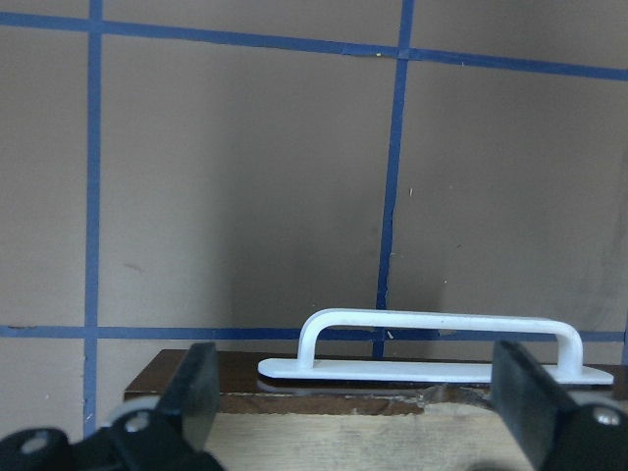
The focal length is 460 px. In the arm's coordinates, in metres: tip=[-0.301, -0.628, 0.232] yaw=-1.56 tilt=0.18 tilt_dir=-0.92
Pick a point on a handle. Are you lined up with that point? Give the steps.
Handle: at (367, 318)
Going straight down, the gripper lands at: (302, 253)
Offset right in the picture ≈ 0.023 m
Offset up in the picture ≈ -0.015 m
Picture right, in the arm's axes = (cos(yaw), sin(yaw)) = (cos(-1.56), sin(-1.56)) = (0.011, -1.000)
Picture up, in the arm's axes = (-sin(yaw), cos(yaw)) = (1.000, 0.011)
Move = offset right · picture right + offset up · picture up = 0.023 · (0.011, -1.000) + (-0.015) · (1.000, 0.011) = (-0.015, -0.023) m
Goal = tip + move = (-0.301, -0.628) + (-0.015, -0.023) = (-0.316, -0.651) m
Length of the move = √((-0.015)² + (-0.023)²) = 0.027 m
Lined up (within 0.02 m)? 0.027 ≥ 0.02, so no
